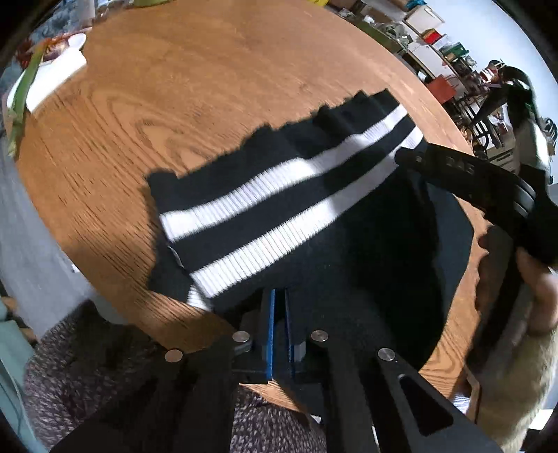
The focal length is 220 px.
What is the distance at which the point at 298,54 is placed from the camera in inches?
6.87

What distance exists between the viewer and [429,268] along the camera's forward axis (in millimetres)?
157

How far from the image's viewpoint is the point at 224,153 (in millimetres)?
129

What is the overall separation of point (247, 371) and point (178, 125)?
0.494 feet

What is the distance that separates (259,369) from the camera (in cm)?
6.4

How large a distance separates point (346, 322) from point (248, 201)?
0.101 metres

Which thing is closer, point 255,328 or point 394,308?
point 255,328

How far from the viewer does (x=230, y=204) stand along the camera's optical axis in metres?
0.123

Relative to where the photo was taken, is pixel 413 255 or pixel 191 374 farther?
pixel 413 255

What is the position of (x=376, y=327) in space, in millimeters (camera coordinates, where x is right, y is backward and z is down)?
(74, -137, 67)

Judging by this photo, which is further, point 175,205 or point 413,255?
point 413,255

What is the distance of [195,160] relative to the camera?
124mm

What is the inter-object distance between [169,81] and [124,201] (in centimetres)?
10.9

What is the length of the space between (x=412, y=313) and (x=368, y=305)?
55 mm

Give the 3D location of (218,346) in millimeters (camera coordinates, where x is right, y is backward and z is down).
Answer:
(-22, -70, 41)

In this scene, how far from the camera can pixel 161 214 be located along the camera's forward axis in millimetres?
108

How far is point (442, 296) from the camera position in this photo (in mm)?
156

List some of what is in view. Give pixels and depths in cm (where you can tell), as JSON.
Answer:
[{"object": "round wooden table", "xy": [191, 87], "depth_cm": 13.1}, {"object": "white dish", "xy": [52, 80]}, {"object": "black garment", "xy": [366, 244], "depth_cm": 14.5}, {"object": "grey rug", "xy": [87, 366]}]
